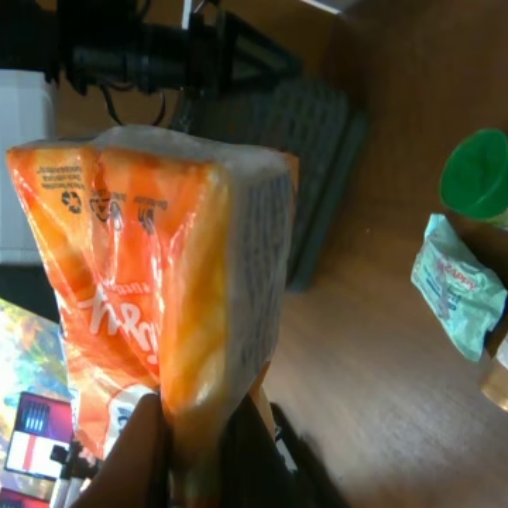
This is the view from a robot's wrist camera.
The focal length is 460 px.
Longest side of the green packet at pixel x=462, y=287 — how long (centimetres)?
roughly 10.6 cm

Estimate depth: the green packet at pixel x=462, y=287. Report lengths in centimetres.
roughly 39.3 cm

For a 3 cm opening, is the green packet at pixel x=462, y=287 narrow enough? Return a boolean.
false

